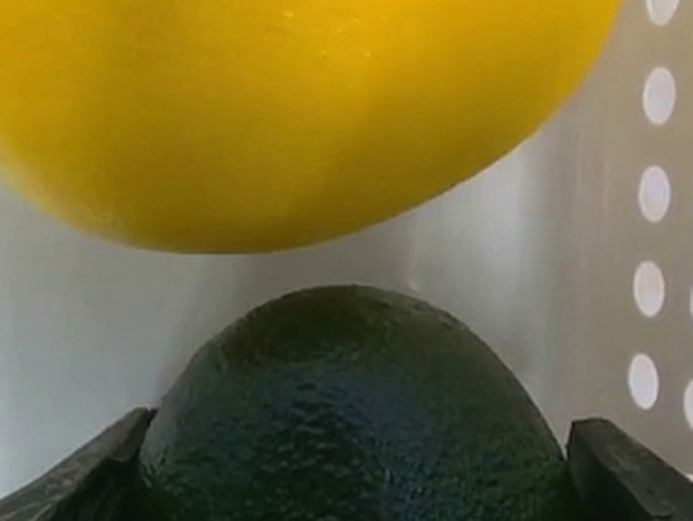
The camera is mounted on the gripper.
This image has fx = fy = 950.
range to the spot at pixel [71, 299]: 147 millimetres
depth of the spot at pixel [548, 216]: 158 millimetres
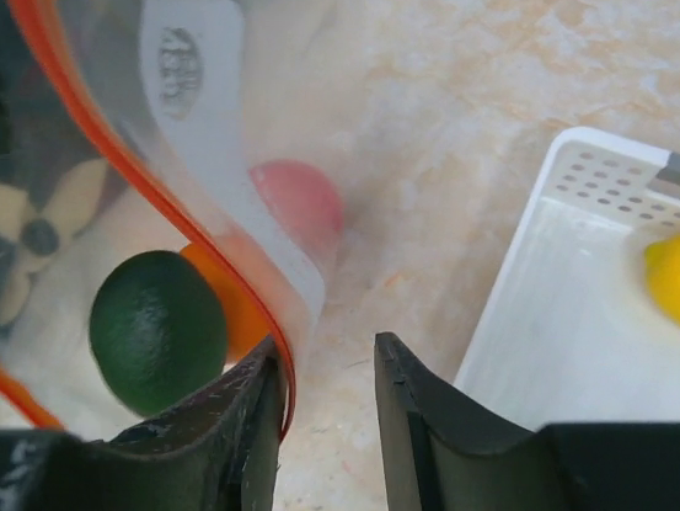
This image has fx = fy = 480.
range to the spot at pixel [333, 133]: 407 millimetres
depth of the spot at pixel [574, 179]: 327 millimetres
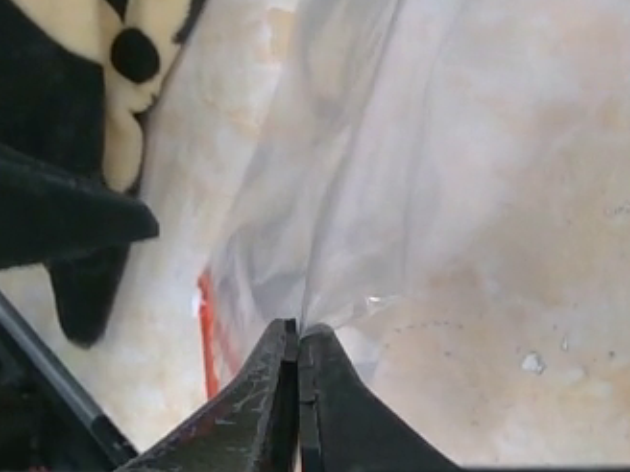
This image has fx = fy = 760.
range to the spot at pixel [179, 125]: 427 millimetres
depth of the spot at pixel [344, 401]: 100 millimetres
